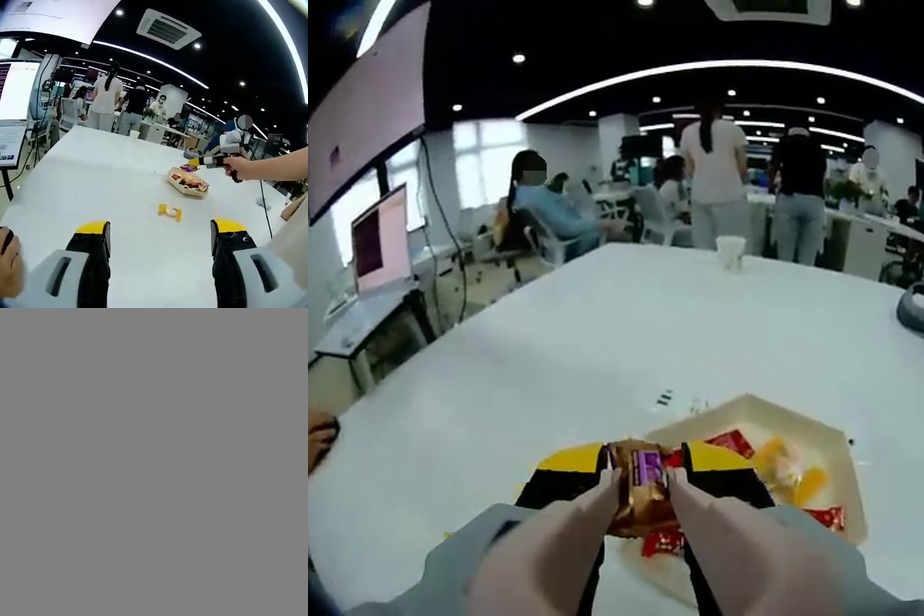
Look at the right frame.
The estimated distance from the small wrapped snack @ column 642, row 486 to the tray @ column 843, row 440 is 0.22 meters.
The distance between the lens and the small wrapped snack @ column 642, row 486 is 0.09 meters.
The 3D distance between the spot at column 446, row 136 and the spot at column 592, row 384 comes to 5.15 meters.
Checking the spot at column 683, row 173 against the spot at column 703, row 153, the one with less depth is the spot at column 703, row 153.
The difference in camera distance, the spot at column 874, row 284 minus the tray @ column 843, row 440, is 0.33 meters.
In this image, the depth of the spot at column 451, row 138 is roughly 3.37 meters.
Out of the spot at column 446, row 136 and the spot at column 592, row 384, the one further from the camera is the spot at column 446, row 136.
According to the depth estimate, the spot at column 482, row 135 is 3.78 meters from the camera.
